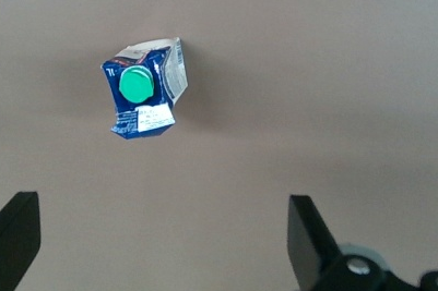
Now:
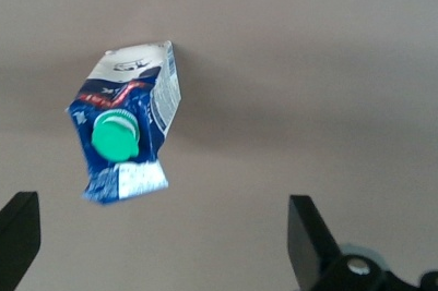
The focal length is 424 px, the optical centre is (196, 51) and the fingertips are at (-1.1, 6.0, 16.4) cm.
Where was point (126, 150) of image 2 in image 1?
[144, 93]
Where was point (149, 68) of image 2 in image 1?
[162, 47]
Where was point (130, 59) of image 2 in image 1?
[147, 47]
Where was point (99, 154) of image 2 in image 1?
[125, 97]
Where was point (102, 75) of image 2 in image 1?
[125, 55]
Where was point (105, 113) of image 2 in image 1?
[129, 68]
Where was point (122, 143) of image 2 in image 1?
[142, 87]
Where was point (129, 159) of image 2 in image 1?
[146, 101]
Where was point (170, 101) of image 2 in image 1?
[178, 83]
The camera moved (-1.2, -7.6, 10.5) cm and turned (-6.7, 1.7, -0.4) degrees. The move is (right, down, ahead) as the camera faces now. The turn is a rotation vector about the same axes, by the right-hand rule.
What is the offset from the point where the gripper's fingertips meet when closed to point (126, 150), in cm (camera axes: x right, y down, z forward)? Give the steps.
Match in image 1: (144, 93)
Lens distortion: small
With the camera's turn undone = (144, 93) rotated by (6.7, -1.7, 0.4) degrees = (131, 43)
Shift in y = 43 - 150 = -107 px
Pixels from centre = 43 - 51 = -8 px
Depth = (focal length * move down - pixels from centre * move ahead) / shift = (424 * (-7.6) - (-8) * 10.5) / (-107) = (-3222.4 - (-84)) / (-107) = -3138.4 / (-107) = 29.3 cm
Right of the camera = (x - centre x) * depth / focal length = (126 - 196) * 29.3 / 424 = -4.8 cm
Down from the camera = (y - centre y) * depth / focal length = (150 - 51) * 29.3 / 424 = 6.8 cm
Offset = (right, down, depth) - fingertips = (-4.8, 6.8, 29.3) - (-1.1, 6.0, 16.4) = (-3.7, 0.8, 12.9) cm
If I closed now, would that point be between the fingertips? no
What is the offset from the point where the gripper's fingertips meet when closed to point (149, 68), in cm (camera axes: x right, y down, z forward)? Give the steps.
Match in image 1: (162, 47)
Lens distortion: small
With the camera's turn undone = (162, 47) rotated by (6.7, -1.7, 0.4) degrees = (149, -3)
Shift in y = -3 - 68 = -71 px
Pixels from centre = -3 - 51 = -54 px
Depth = (focal length * move down - pixels from centre * move ahead) / shift = (424 * (-7.6) - (-54) * 10.5) / (-71) = (-3222.4 - (-567)) / (-71) = -2655.4 / (-71) = 37.4 cm
Right of the camera = (x - centre x) * depth / focal length = (149 - 196) * 37.4 / 424 = -4.1 cm
Down from the camera = (y - centre y) * depth / focal length = (68 - 51) * 37.4 / 424 = 1.5 cm
Offset = (right, down, depth) - fingertips = (-4.1, 1.5, 37.4) - (-1.1, 6.0, 16.4) = (-3.0, -4.5, 21.0) cm
If I closed now, would that point be between the fingertips? no
